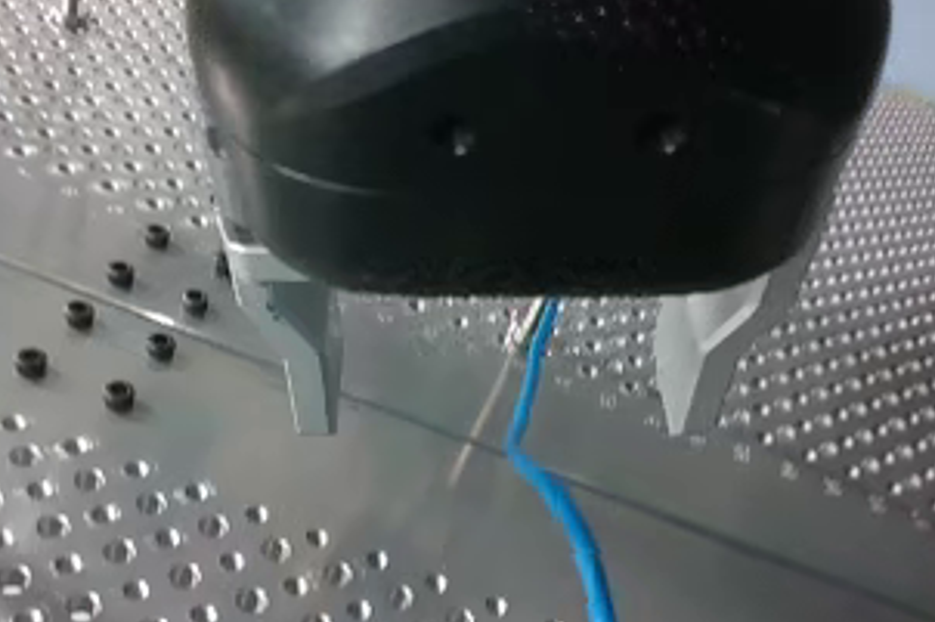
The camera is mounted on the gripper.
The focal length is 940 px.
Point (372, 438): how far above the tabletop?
Its height is 0.000 meters.
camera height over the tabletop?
The camera is at 0.233 meters.
